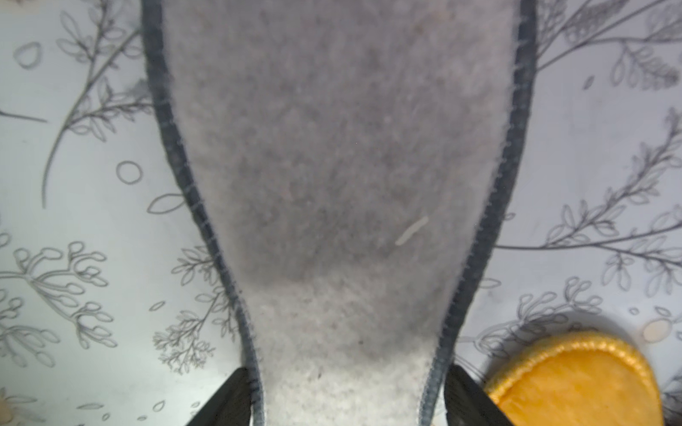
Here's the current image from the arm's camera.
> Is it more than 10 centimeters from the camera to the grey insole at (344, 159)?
No.
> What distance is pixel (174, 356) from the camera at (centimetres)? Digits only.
9.5
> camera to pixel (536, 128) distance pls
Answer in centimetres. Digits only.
7.2
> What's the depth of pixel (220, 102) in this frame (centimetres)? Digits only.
6.9
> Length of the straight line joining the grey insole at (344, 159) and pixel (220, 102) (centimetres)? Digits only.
3.2
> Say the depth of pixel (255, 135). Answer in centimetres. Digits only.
7.1
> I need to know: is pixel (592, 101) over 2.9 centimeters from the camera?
Yes.
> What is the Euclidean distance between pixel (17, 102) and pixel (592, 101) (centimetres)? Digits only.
14.2
